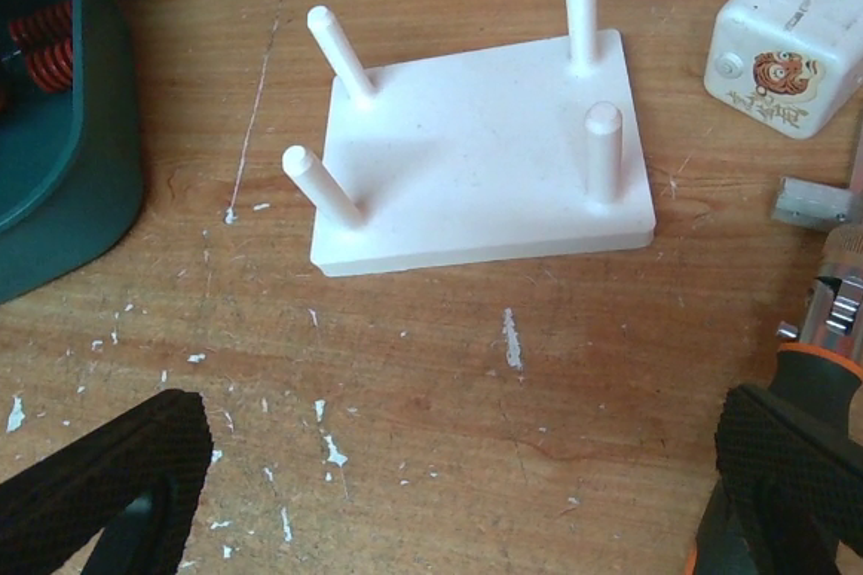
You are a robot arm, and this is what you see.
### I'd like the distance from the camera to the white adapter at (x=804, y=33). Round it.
around 22 centimeters

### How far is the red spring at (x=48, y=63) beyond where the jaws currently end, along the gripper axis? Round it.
around 31 centimeters

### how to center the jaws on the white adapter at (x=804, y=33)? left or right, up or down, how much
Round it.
13 centimeters right; 4 centimeters up

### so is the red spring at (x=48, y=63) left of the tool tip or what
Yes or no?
yes

